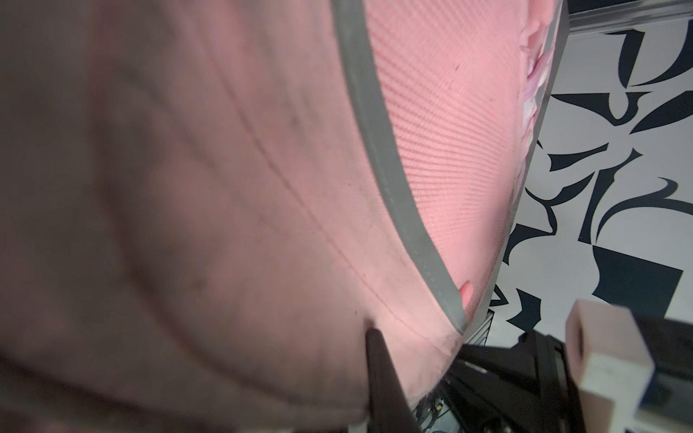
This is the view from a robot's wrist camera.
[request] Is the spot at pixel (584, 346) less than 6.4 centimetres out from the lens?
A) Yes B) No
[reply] B) No
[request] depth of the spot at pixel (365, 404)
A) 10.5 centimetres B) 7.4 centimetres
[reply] B) 7.4 centimetres
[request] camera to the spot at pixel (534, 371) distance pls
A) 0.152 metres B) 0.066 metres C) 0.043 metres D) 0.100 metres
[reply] A) 0.152 metres
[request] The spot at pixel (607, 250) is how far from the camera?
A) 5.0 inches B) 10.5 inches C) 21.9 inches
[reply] C) 21.9 inches
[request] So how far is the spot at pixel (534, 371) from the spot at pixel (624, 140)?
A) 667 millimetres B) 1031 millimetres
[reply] A) 667 millimetres
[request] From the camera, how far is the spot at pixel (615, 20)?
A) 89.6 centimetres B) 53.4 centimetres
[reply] B) 53.4 centimetres
